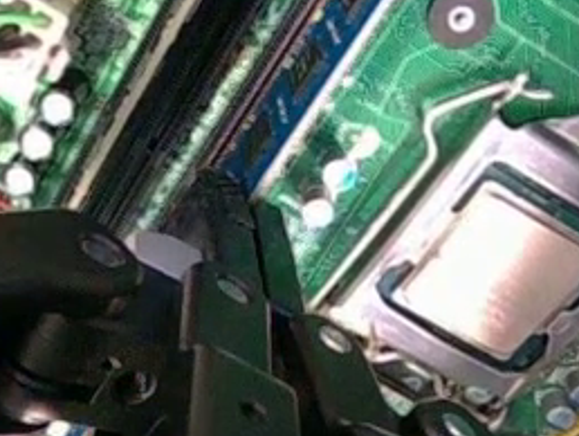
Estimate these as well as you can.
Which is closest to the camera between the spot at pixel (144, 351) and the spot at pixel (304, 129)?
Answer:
The spot at pixel (144, 351).
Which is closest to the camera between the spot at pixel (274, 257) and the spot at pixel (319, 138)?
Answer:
The spot at pixel (274, 257).
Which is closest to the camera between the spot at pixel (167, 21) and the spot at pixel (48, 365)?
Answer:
The spot at pixel (48, 365).
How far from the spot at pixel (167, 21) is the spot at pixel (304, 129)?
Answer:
~0.035 metres.
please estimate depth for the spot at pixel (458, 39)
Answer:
~0.174 metres.
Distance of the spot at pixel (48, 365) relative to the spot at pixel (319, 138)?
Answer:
~0.089 metres.
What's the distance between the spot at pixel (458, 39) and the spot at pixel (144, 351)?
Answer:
~0.094 metres.
